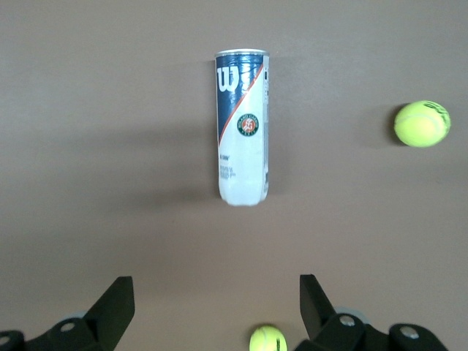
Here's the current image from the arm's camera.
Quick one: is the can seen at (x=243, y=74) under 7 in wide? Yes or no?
Yes.
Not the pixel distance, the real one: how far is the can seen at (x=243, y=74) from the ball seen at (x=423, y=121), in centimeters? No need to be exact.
26
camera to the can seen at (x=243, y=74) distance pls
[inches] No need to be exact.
14
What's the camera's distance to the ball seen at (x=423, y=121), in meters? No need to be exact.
0.39
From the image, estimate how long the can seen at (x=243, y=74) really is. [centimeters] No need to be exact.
21
